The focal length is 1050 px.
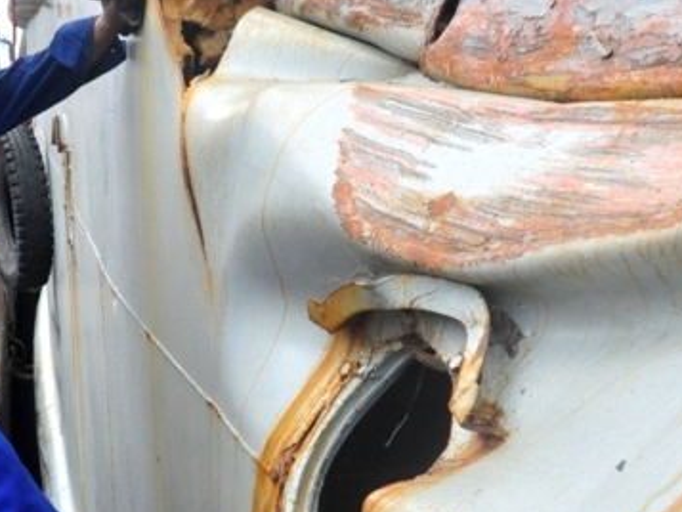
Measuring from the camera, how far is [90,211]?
367 cm

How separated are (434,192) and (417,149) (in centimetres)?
8

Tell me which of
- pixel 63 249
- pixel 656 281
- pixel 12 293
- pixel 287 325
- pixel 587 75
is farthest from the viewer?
pixel 12 293

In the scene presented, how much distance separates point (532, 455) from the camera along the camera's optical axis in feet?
3.48

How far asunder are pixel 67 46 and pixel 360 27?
1164 millimetres

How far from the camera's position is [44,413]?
21.2ft

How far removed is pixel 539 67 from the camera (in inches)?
51.3

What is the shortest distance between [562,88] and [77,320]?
3.51 m

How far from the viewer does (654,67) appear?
1171mm

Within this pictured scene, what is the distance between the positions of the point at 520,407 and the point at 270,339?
1.94 feet

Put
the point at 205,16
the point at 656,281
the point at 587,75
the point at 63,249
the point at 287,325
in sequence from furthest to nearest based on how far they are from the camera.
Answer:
the point at 63,249
the point at 205,16
the point at 287,325
the point at 587,75
the point at 656,281

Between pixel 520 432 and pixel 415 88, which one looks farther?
pixel 415 88

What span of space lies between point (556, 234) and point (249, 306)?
73 centimetres

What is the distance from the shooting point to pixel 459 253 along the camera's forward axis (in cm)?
118

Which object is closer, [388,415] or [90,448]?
[388,415]

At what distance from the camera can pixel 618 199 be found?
41.4 inches

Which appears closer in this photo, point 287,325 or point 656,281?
point 656,281

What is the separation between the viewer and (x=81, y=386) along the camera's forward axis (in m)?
4.42

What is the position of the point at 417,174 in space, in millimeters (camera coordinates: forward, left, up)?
(1275, -91, 99)

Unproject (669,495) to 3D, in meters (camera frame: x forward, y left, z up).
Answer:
(0.89, -0.27, -0.19)

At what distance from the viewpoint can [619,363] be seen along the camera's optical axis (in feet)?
3.53

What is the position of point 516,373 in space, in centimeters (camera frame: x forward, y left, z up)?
(118, -19, -13)

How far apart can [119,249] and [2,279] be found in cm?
410
